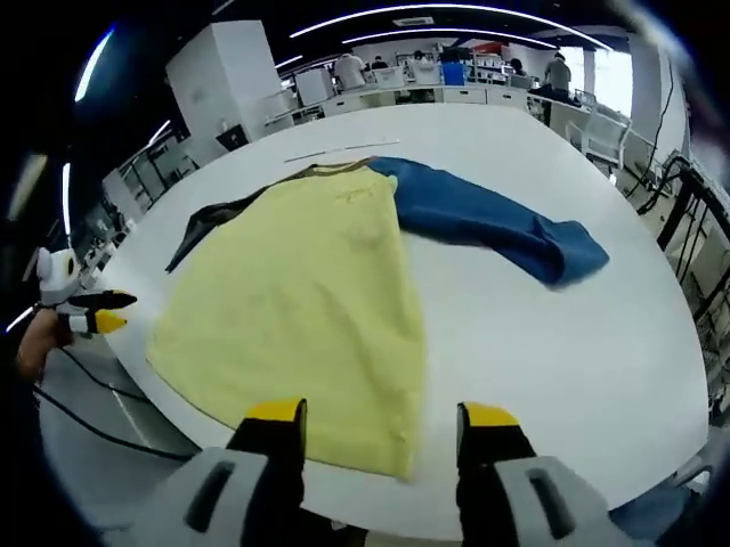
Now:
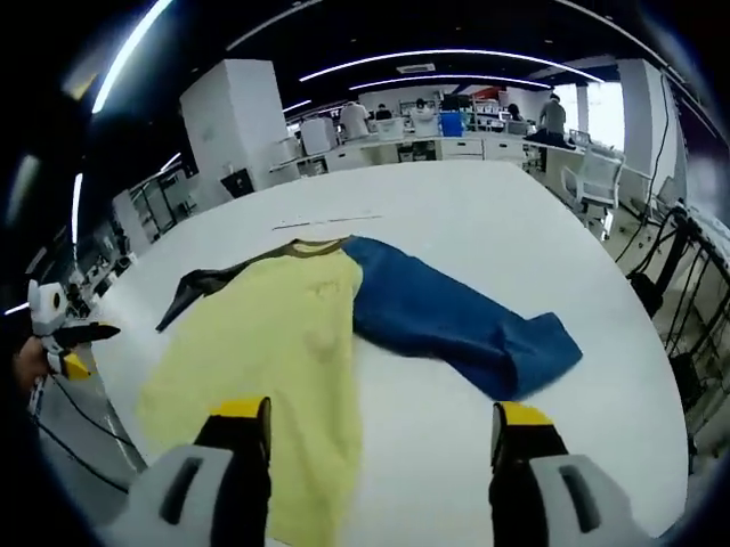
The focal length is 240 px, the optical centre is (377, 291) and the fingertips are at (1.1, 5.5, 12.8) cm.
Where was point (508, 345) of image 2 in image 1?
[550, 237]
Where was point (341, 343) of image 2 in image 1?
[387, 234]
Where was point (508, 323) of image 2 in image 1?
[542, 222]
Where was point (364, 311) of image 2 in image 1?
[406, 207]
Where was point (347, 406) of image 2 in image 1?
[405, 286]
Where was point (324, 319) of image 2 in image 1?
[363, 217]
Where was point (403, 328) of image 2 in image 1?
[449, 220]
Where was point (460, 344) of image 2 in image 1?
[506, 233]
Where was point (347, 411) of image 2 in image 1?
[405, 292]
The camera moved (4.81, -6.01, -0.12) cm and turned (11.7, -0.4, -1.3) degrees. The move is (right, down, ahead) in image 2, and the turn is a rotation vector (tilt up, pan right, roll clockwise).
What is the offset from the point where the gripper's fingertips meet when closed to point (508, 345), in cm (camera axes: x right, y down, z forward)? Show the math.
In image 1: (550, 237)
Lens distortion: too large to triangulate
Depth ≈ 19.3 cm
Right of the camera ≈ 12.0 cm
Down from the camera ≈ 5.0 cm
Offset = (right, down, depth) − fingertips = (12.0, 5.0, 19.3) − (1.1, 5.5, 12.8) = (10.9, -0.5, 6.5) cm
Between the fingers? no
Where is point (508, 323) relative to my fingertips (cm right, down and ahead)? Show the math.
In image 1: (542, 222)
Lens distortion: too large to triangulate
Depth ≈ 21.9 cm
Right of the camera ≈ 13.4 cm
Down from the camera ≈ 3.3 cm
Offset = (right, down, depth) − fingertips = (13.4, 3.3, 21.9) − (1.1, 5.5, 12.8) = (12.3, -2.2, 9.1) cm
Between the fingers? no
